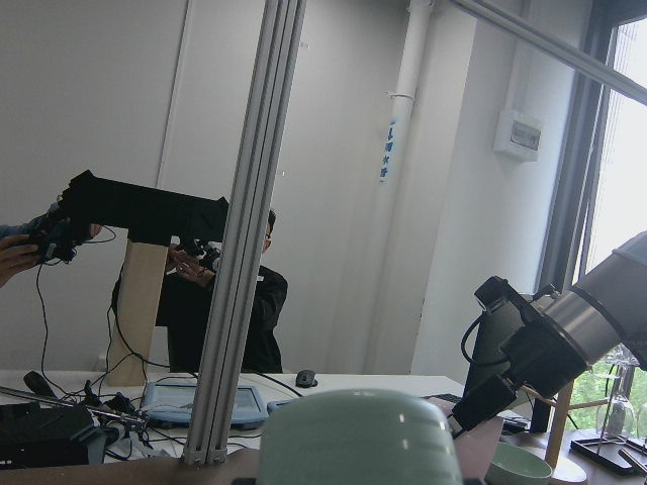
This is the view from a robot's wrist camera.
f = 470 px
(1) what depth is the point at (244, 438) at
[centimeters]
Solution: approximately 108.5 centimeters
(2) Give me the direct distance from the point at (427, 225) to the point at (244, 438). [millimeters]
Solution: approximately 1793 millimeters
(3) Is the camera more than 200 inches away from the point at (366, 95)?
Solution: no
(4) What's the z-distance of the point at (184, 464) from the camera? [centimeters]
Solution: approximately 75.6 centimeters
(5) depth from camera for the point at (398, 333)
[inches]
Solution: approximately 104.8 inches
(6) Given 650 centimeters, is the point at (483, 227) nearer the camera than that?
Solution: yes
